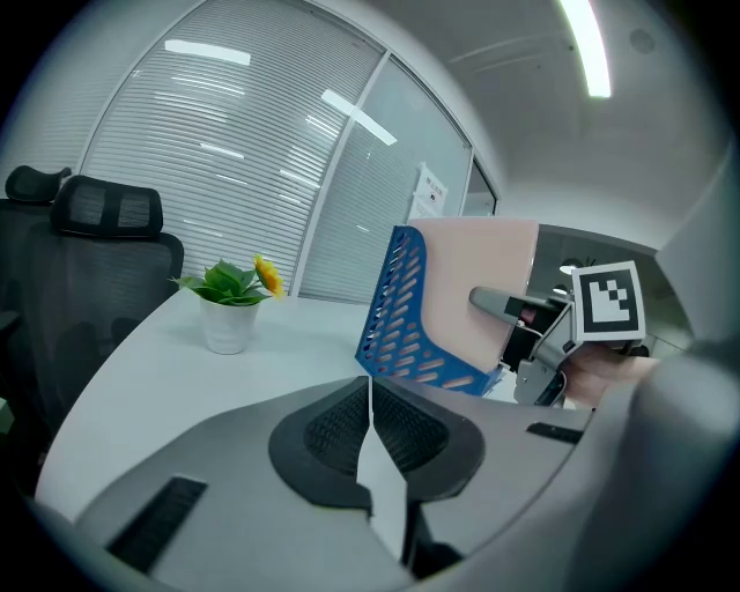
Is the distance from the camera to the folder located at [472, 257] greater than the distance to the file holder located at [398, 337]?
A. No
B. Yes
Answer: A
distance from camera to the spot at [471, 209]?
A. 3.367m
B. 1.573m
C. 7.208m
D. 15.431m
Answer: B
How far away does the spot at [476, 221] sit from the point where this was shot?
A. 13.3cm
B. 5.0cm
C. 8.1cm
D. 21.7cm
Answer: D
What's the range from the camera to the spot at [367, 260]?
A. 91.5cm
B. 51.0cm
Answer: A
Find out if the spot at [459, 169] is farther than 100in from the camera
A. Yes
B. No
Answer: B
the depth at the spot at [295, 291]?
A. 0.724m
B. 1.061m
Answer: A
